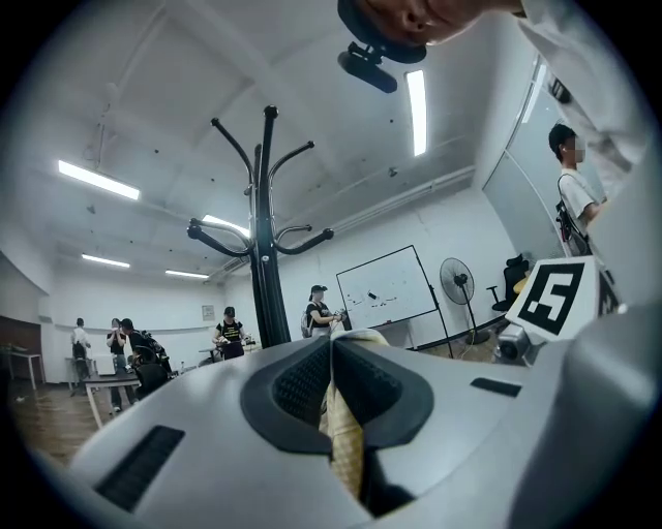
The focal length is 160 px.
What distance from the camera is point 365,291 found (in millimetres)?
2169

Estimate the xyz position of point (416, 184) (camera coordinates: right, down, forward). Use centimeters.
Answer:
(179.8, -158.0, 279.6)

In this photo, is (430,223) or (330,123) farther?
(430,223)

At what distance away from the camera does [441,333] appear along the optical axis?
7.514ft

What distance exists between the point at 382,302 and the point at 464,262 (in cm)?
181.7

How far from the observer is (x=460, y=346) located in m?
1.839

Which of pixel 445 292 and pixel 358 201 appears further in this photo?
pixel 358 201

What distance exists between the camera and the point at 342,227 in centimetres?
314.2

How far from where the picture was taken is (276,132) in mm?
1940

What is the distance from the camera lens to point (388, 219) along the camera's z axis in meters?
3.178

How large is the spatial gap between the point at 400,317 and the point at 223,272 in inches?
188.91

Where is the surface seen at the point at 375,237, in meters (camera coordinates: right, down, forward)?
(0.994, -0.504, 3.222)

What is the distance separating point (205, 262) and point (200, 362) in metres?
3.227

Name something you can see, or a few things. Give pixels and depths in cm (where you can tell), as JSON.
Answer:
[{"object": "whiteboard", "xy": [388, 290], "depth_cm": 202.2}, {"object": "fan", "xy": [455, 282], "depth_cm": 212.4}, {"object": "fabric", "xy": [341, 439]}]

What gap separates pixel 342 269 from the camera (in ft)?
11.242

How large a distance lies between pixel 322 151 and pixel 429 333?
3815 millimetres

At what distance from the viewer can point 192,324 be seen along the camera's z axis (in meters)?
3.915

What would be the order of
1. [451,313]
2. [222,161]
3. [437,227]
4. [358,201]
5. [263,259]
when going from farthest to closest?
[358,201]
[437,227]
[451,313]
[222,161]
[263,259]
